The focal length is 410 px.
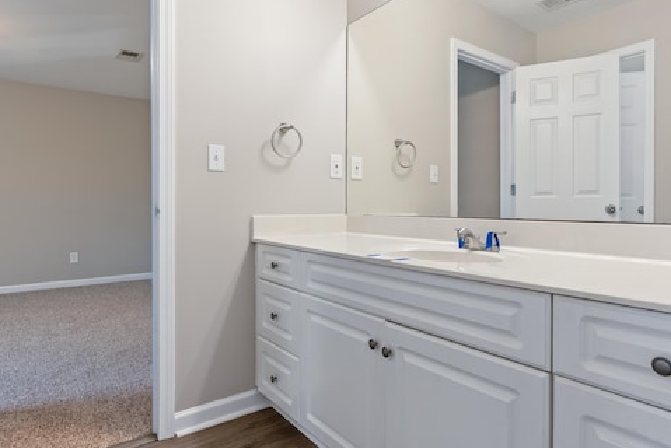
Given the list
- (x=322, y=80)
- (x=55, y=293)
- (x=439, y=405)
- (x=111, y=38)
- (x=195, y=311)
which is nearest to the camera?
(x=439, y=405)

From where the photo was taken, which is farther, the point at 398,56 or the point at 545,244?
the point at 398,56

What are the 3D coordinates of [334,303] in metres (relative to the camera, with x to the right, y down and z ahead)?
(0.00, 0.27, 1.37)

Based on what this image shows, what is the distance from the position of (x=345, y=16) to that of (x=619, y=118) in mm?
1521

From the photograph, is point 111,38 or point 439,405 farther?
point 111,38

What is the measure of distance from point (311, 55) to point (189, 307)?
133 cm

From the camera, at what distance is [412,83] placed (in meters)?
1.92

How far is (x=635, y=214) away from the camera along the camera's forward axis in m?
1.12

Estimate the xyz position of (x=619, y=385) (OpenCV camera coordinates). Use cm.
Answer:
(48, 27, 66)

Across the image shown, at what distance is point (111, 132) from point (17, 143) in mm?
926

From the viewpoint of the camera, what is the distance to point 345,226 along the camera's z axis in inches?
86.4

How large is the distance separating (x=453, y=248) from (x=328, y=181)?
0.82 metres

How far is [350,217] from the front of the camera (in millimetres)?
2183

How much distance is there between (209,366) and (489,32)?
1.80 m

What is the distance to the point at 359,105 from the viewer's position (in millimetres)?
2142

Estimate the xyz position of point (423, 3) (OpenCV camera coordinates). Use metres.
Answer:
(0.40, -0.98, 1.80)

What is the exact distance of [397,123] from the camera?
1986 millimetres

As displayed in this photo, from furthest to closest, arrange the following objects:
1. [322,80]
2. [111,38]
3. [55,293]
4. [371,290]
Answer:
[55,293], [111,38], [322,80], [371,290]

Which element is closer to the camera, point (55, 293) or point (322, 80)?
point (322, 80)

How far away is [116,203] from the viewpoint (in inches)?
211

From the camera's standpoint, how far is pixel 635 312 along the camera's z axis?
25.2 inches

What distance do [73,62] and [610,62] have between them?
4549 millimetres

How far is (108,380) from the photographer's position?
2.29 meters
